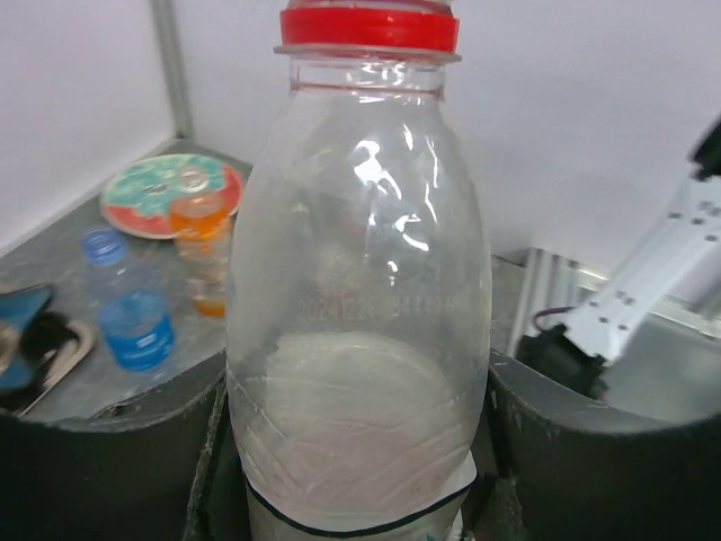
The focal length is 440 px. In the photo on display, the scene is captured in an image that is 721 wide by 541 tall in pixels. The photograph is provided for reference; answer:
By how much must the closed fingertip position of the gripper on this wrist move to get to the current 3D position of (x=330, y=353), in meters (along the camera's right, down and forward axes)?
(-0.005, -0.005, -0.074)

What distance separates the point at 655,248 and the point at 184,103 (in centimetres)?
83.6

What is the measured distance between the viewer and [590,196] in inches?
26.97

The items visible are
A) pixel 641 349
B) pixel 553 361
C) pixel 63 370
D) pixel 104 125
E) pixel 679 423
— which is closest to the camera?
pixel 679 423

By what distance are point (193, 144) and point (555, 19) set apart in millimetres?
676

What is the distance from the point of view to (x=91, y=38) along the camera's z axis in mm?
660

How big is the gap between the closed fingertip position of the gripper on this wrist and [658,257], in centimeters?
37.0

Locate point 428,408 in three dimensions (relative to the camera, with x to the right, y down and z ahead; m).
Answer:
(0.011, 0.025, 0.079)

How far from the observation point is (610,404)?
0.268 ft

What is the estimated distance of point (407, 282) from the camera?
7.5 centimetres

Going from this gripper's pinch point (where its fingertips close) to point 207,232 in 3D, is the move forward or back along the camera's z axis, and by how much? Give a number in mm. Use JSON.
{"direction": "forward", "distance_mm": 333}

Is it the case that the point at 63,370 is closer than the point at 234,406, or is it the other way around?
the point at 234,406

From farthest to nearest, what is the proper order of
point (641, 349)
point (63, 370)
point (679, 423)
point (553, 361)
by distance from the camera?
point (641, 349)
point (63, 370)
point (553, 361)
point (679, 423)

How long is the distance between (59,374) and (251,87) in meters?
0.552

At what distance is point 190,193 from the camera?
1.499ft

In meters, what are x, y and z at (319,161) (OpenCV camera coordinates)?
(-0.008, -0.019, 0.074)

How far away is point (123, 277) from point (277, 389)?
386mm

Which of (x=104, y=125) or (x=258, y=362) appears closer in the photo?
(x=258, y=362)

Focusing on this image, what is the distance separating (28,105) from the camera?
61.1 cm

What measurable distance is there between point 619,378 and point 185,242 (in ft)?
1.969

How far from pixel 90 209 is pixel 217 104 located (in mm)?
304

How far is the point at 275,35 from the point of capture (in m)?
0.708

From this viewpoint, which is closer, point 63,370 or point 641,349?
point 63,370

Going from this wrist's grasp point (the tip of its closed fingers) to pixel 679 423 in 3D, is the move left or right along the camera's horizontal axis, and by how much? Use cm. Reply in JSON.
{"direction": "right", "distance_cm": 5.0}

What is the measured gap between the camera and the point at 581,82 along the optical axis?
0.589 metres

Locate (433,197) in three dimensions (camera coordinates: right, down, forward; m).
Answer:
(0.011, -0.013, 0.076)

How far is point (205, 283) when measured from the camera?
543 mm
